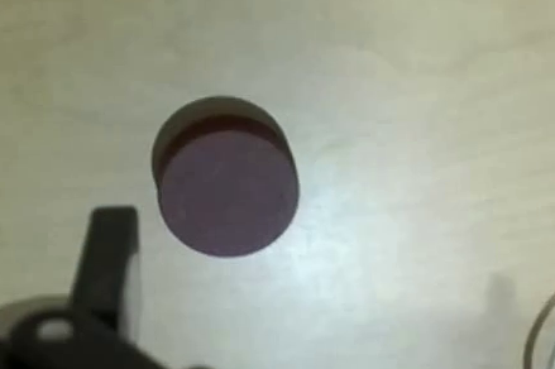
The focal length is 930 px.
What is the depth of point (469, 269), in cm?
28.5
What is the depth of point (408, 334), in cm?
29.3
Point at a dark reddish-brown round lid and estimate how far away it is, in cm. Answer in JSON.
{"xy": [223, 159], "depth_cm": 23.8}
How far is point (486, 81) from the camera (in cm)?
26.3
